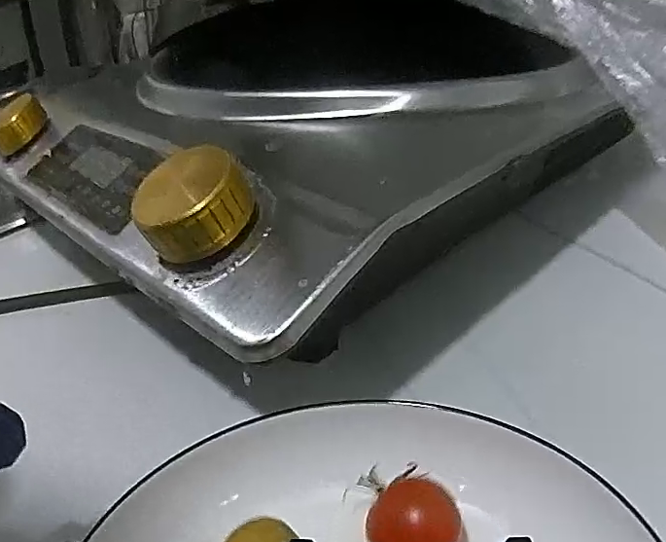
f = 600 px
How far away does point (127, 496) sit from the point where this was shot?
6.4 inches
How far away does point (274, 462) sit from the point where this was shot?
7.0 inches
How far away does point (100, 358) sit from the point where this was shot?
10.6 inches
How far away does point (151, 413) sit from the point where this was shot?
9.3 inches
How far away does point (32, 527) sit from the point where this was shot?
7.6 inches
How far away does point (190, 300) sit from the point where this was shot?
7.4 inches
